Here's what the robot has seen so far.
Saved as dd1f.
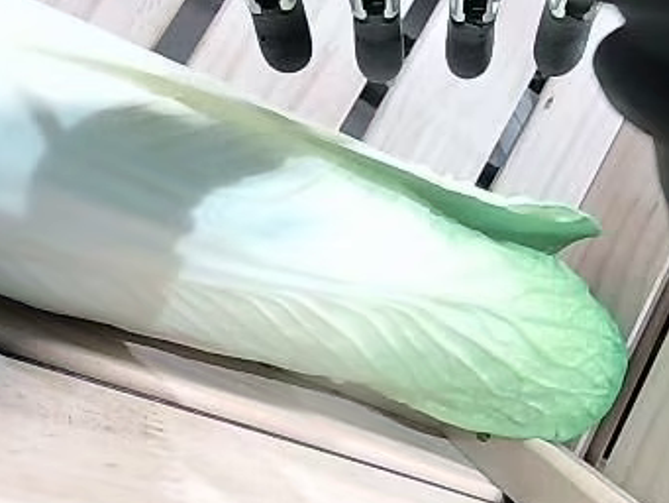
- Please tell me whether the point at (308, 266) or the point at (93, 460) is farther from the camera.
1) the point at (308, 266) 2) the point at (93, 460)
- 1) the point at (308, 266)
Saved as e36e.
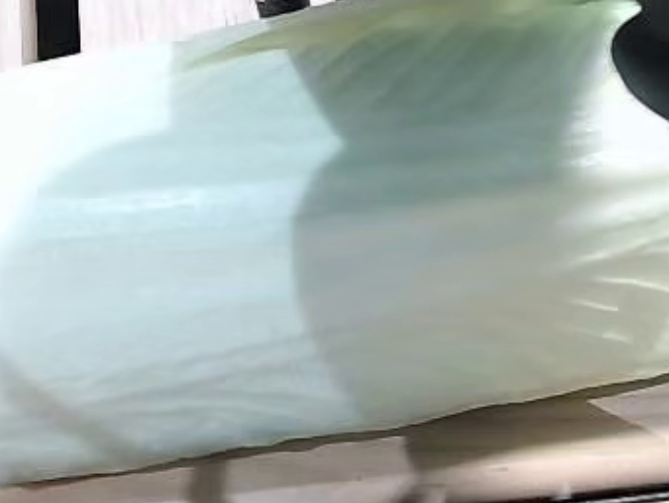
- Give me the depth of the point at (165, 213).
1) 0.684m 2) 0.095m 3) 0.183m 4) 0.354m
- 2) 0.095m
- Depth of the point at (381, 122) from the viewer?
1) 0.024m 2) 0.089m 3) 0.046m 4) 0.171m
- 2) 0.089m
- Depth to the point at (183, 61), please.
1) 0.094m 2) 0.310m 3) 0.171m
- 1) 0.094m
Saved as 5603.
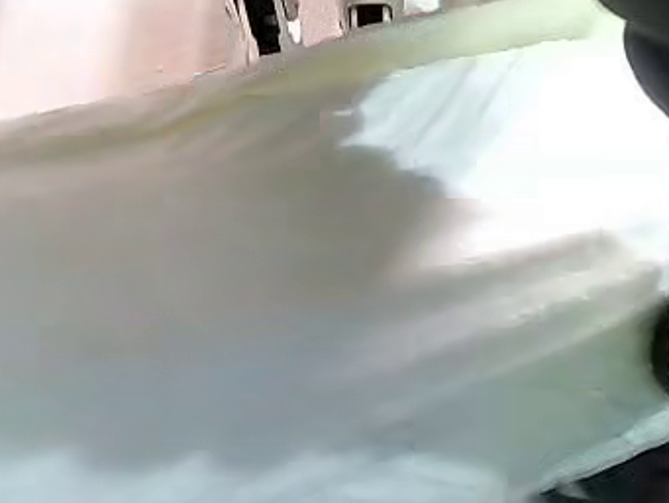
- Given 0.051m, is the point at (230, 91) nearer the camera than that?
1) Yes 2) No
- 2) No
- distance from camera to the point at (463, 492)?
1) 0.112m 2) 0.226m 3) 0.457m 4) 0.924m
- 1) 0.112m
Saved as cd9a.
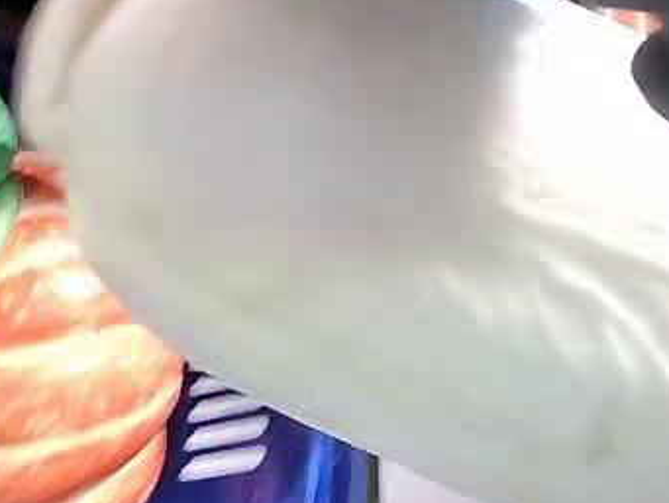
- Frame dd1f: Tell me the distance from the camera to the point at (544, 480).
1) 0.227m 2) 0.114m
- 1) 0.227m
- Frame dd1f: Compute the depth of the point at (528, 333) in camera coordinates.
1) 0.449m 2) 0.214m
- 2) 0.214m
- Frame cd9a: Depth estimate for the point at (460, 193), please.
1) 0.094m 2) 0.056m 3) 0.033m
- 1) 0.094m
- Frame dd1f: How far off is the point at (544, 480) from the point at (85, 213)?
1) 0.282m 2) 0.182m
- 2) 0.182m
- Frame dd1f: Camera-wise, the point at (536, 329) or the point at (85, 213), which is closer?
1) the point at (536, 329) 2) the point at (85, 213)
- 2) the point at (85, 213)
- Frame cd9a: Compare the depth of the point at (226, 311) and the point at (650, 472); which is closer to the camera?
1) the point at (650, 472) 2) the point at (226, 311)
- 1) the point at (650, 472)
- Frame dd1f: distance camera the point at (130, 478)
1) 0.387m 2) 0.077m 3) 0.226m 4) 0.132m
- 4) 0.132m
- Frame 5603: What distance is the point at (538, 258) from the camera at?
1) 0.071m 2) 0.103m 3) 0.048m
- 2) 0.103m
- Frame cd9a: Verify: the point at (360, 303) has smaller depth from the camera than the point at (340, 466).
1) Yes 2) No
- 1) Yes
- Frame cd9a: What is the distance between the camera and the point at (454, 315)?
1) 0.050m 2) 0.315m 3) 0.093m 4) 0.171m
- 3) 0.093m
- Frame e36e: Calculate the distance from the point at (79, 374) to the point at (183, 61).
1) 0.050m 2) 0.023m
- 1) 0.050m
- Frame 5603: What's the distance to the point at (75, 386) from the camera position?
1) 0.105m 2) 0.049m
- 1) 0.105m
